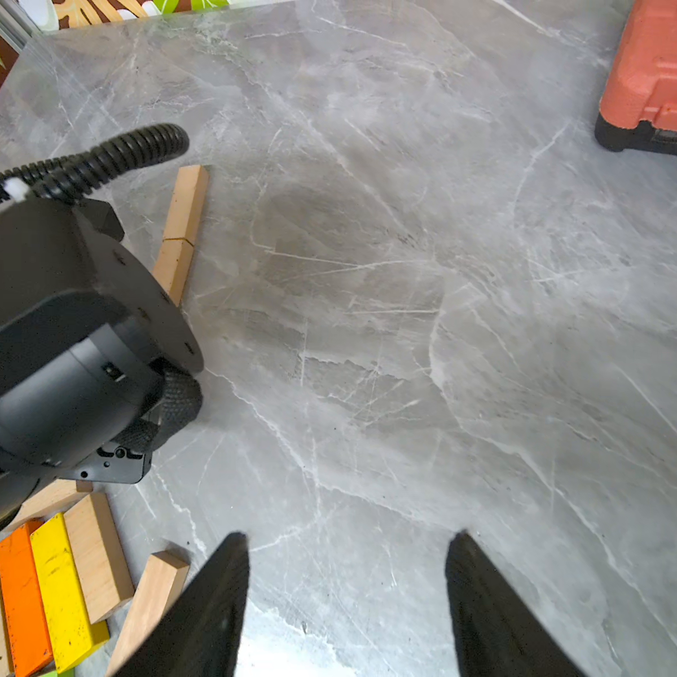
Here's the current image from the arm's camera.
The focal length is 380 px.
Lining my fingers up with the orange plank near (25, 612) takes a sideways move of nine inches left.
The approach depth from the fingertips to the orange plank near (25, 612) is about four inches.
Seen from the wrist camera, the orange plank near (25, 612) sits off the gripper axis vertically, at seven inches down.
